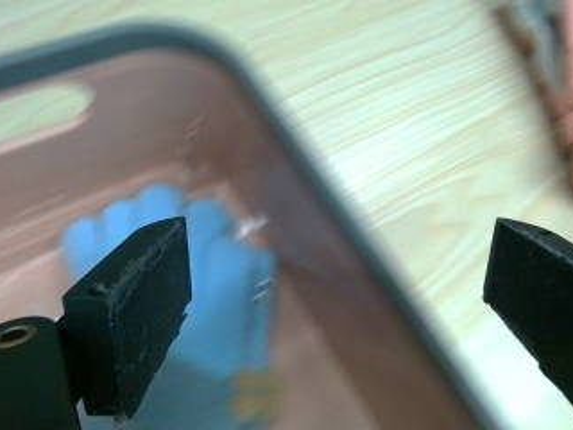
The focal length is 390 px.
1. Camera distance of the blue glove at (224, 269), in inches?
Roughly 7.7 inches
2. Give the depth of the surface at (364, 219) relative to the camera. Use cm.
Roughly 22.8 centimetres
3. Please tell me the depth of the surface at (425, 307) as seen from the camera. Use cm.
Roughly 21.1 centimetres
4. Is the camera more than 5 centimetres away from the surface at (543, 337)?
Yes
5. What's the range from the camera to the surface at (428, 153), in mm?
Roughly 254 millimetres
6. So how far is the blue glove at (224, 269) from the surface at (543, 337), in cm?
Roughly 14.6 centimetres
